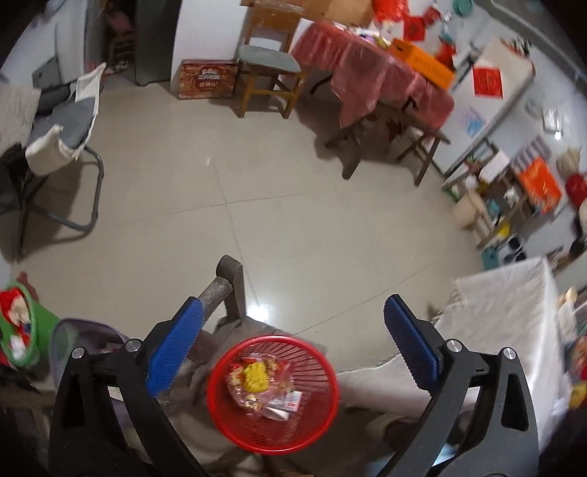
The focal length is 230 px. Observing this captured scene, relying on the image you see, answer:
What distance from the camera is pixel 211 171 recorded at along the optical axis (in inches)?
41.59

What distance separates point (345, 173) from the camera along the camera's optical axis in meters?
1.35

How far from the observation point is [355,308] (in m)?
0.92

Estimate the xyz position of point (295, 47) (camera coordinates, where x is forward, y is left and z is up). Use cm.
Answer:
(127.7, -0.6, 143.4)

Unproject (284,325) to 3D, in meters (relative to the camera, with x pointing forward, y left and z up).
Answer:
(0.795, 0.035, -0.332)

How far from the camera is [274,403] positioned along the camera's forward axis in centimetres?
33.4

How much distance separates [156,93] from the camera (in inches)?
49.47

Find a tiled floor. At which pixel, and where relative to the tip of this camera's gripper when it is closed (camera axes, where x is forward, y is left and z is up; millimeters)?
(257,191), offset (951, 181, 252)

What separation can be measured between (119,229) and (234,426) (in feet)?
2.85

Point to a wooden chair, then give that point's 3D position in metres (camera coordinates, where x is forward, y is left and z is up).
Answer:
[270,62], at (1.095, 0.150, 1.069)

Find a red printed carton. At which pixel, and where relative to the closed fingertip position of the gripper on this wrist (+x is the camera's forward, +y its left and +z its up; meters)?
[207,79], offset (1.121, 0.620, 1.156)

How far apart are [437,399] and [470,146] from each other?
258.9cm

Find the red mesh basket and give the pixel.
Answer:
(273, 393)

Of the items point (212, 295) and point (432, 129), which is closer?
point (212, 295)

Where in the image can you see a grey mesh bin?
(70, 341)

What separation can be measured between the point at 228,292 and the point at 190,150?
1063mm

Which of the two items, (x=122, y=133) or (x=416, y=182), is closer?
(x=122, y=133)

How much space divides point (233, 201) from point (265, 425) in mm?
888

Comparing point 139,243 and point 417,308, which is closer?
point 139,243

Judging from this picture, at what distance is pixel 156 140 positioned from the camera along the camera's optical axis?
1.04 metres

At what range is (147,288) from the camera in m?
0.69

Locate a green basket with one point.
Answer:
(22, 327)

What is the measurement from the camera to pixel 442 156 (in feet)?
6.58
